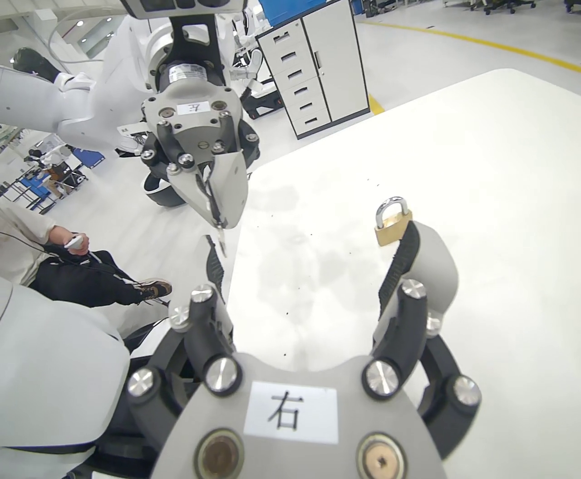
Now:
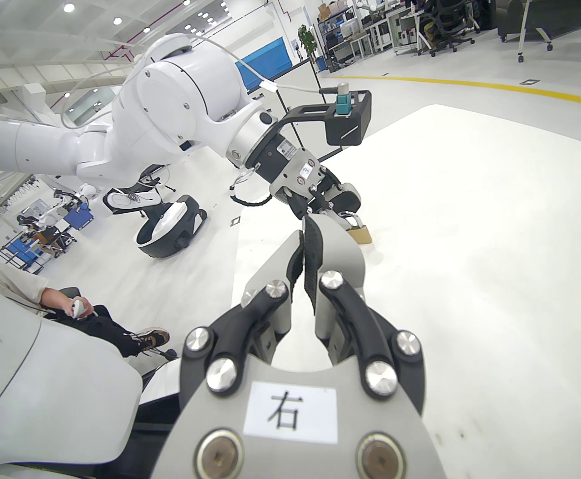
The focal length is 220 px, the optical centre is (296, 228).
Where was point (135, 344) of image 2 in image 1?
[137, 293]
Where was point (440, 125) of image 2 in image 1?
[519, 96]
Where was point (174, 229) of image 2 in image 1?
hidden
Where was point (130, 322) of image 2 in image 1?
[135, 268]
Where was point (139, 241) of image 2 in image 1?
[146, 187]
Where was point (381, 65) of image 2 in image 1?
[425, 16]
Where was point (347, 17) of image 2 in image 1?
out of view
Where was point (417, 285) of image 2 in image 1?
[478, 320]
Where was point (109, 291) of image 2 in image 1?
[116, 234]
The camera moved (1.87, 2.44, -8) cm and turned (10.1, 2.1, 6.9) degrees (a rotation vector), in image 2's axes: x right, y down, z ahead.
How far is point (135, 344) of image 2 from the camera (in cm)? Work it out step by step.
Same point in image 1: (137, 293)
Lens distortion: too large to triangulate
Estimated depth ~ 109.0 cm
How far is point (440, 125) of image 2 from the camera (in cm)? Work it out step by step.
Same point in image 1: (519, 96)
Lens distortion: too large to triangulate
Estimated depth ~ 46.4 cm
